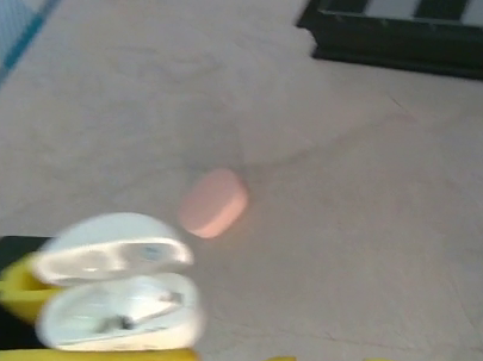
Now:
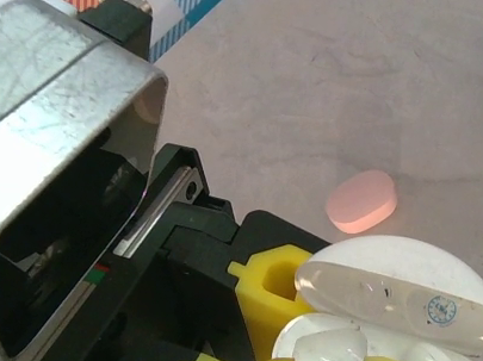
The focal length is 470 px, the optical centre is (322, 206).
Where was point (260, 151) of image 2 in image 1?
[109, 182]
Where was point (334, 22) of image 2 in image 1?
[153, 32]
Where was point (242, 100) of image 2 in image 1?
[80, 135]
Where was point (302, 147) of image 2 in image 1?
[148, 165]
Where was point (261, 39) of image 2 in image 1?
[85, 68]
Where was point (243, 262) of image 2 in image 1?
moved
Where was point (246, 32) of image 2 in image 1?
[68, 64]
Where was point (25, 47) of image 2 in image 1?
out of view
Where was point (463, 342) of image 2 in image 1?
moved
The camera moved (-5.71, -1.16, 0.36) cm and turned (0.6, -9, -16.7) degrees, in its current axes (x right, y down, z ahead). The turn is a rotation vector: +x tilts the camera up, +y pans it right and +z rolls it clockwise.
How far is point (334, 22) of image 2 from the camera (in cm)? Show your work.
Same point in image 1: (153, 32)
Lens distortion: small
Corrected for the turn = (153, 32) rotated by (-0.6, 9, 16.7) degrees = (285, 14)
Shift in x = 285 - 334 = -49 px
Pixels from centre = 285 - 322 = -37 px
Depth = (focal length · move right - pixels from centre · move ahead) / shift = (470 · (-5.71) - (-37) · 0.36) / (-49) = (-2683.7 - (-13.32)) / (-49) = -2670.38 / (-49) = 54.5 cm
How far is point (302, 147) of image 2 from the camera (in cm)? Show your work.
Same point in image 1: (148, 165)
Lens distortion: small
Corrected for the turn = (148, 165) rotated by (-0.6, 9, 16.7) degrees = (244, 136)
Shift in x = 244 - 302 = -58 px
Pixels from centre = 244 - 322 = -78 px
Depth = (focal length · move right - pixels from centre · move ahead) / shift = (470 · (-5.71) - (-78) · 0.36) / (-58) = (-2683.7 - (-28.08)) / (-58) = -2655.62 / (-58) = 45.8 cm
